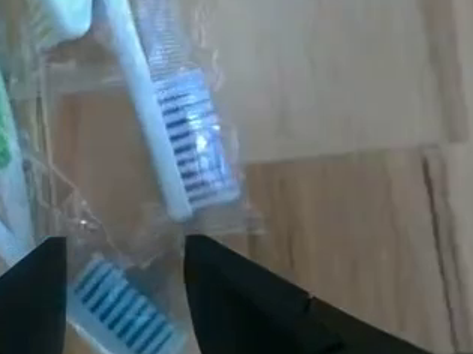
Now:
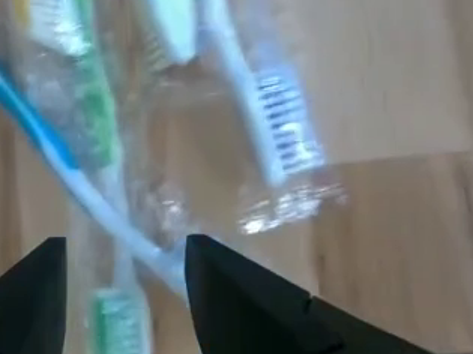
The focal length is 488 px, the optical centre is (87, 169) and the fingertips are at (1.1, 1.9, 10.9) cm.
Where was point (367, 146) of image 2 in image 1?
[309, 141]
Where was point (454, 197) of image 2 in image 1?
[417, 194]
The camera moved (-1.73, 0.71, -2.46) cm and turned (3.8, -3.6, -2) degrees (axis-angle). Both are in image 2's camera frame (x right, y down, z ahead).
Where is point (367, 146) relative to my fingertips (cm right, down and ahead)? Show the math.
In image 1: (309, 141)
Lens distortion: small
Corrected for the turn = (309, 141) rotated by (-3.8, 3.6, 2) degrees = (347, 182)
Parallax in y = 182 − 146 = 36 px
Pixels from centre = 182 − 169 = 13 px
Depth = (focal length × move down − pixels from centre × move ahead) ÷ parallax = (488 × 0.71 − 13 × (-2.46)) ÷ 36 = (346.48 − (-31.98)) ÷ 36 = 378.46 ÷ 36 = 10.5 cm
Right of the camera = (x − centre x) × depth ÷ focal length = (367 − 87) × 10.5 ÷ 488 = 6.0 cm
Down from the camera = (y − centre y) × depth ÷ focal length = (146 − 169) × 10.5 ÷ 488 = -0.5 cm
Offset = (right, down, depth) − fingertips = (6.0, -0.5, 10.5) − (1.1, 1.9, 10.9) = (4.9, -2.4, -0.4) cm
Between the fingers? no
